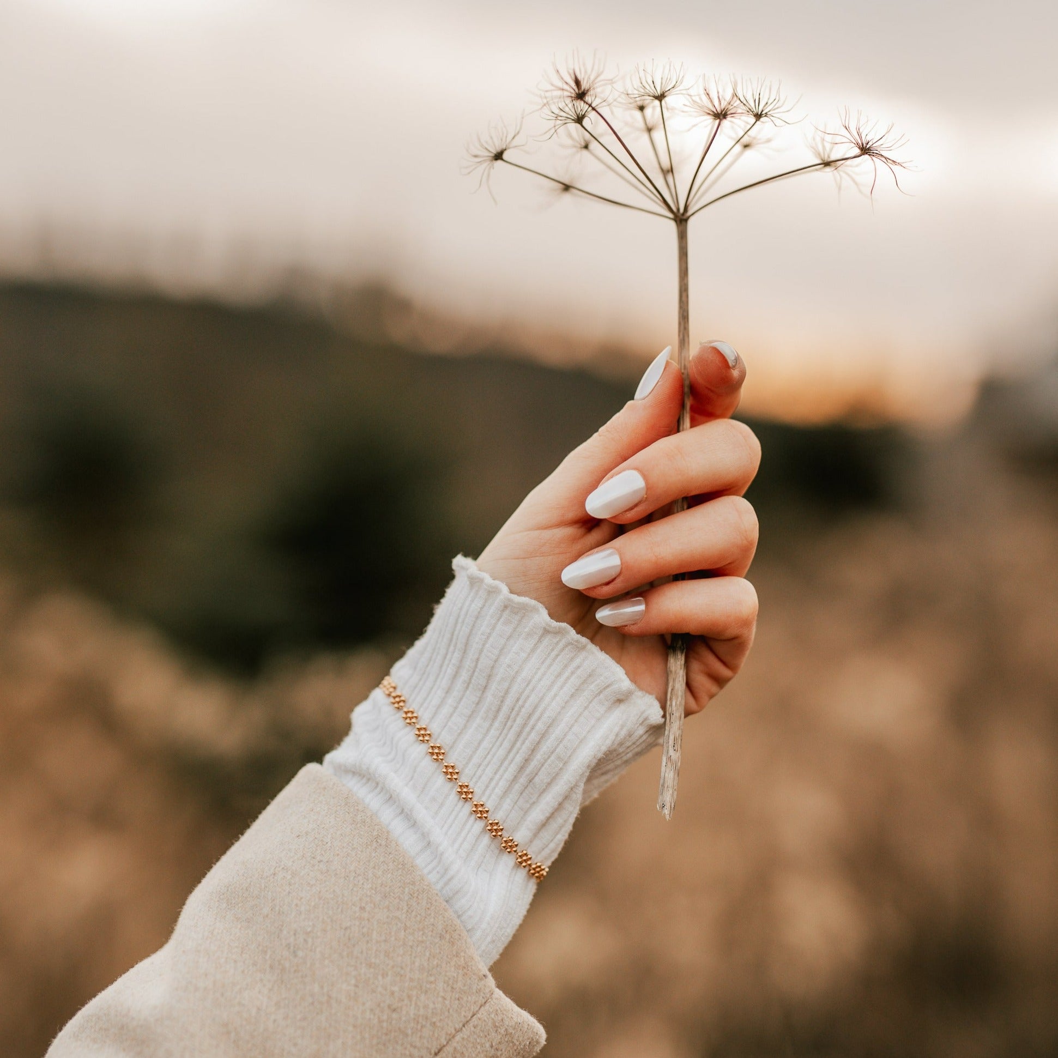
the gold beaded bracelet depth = 0.247 m.
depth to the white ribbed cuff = 0.250 m.
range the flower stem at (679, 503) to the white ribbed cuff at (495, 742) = 0.079 m.
